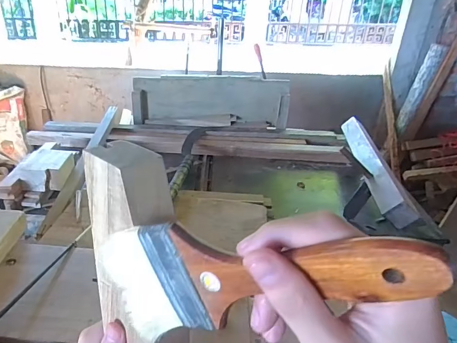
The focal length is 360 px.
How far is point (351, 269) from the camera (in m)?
0.183
